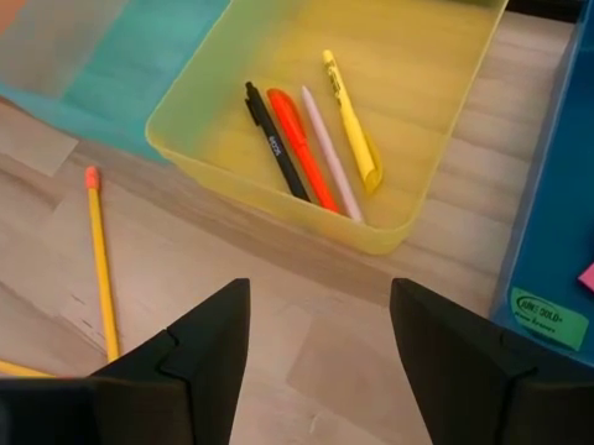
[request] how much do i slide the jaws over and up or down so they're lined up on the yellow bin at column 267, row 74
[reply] left 32 mm; up 55 mm
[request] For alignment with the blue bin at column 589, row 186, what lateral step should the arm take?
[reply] right 188 mm
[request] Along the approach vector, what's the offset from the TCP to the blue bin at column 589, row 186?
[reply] about 161 mm
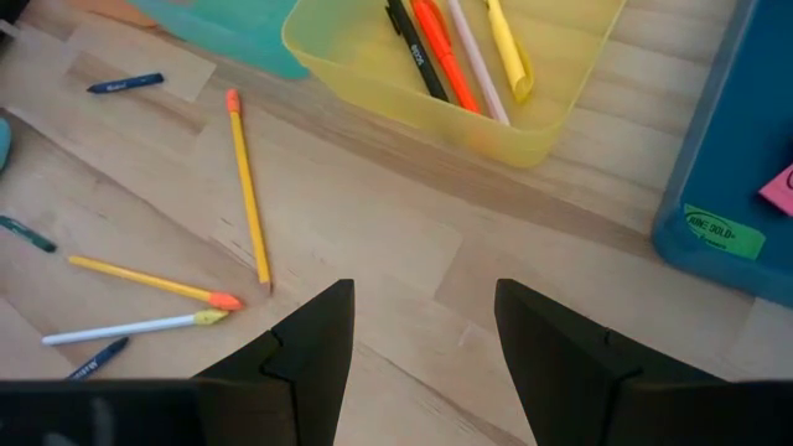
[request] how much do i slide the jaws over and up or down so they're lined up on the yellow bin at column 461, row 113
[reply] right 25 mm; up 36 mm
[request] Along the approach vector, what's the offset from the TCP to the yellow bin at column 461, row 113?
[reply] about 122 mm
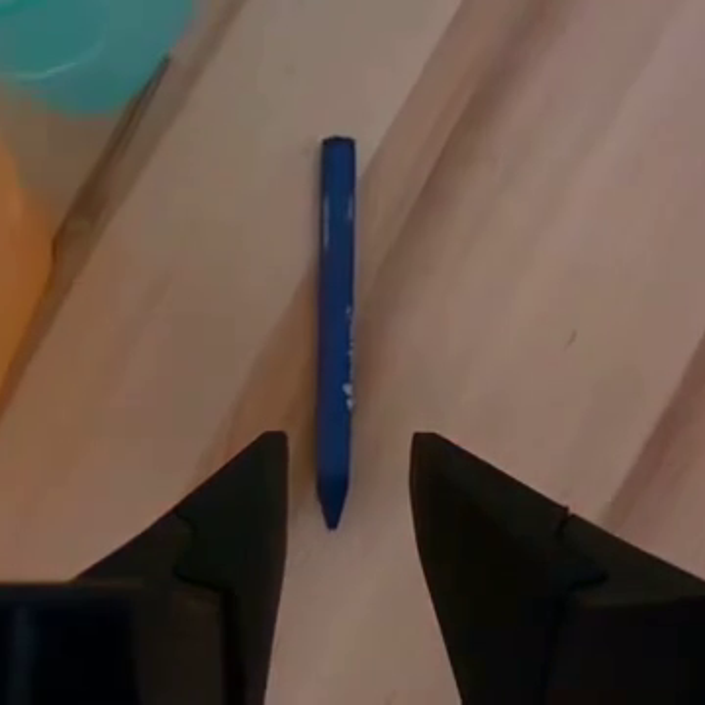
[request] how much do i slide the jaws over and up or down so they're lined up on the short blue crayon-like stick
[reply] left 2 mm; up 21 mm
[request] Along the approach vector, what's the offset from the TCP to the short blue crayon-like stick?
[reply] about 40 mm
